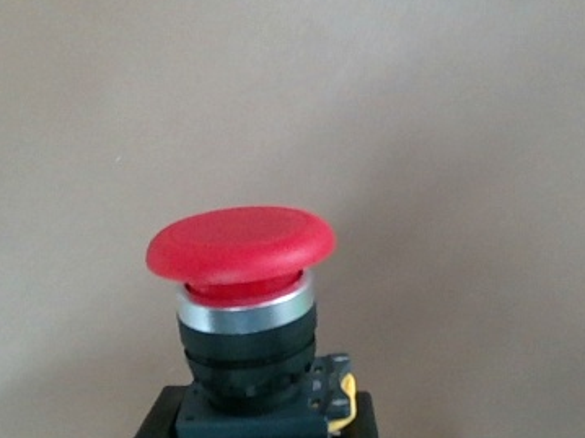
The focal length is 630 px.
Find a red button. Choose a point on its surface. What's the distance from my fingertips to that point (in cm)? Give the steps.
Where the fingertips would meet: at (268, 429), depth ≈ 16.4 cm
Red button: at (235, 254), depth ≈ 12.3 cm
Forward = object depth − fingertip depth = 12.3 − 16.4 = -4.1 cm
Right of the fingertips ≈ -0.4 cm
Down from the fingertips ≈ -4.9 cm
Total distance = √(forward² + right² + down²) = √((-4.1)² + (-0.4)² + (-4.9)²) = 6.4 cm
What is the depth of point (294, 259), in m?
0.125
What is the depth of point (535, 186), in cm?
42.7
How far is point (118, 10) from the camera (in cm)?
42.8
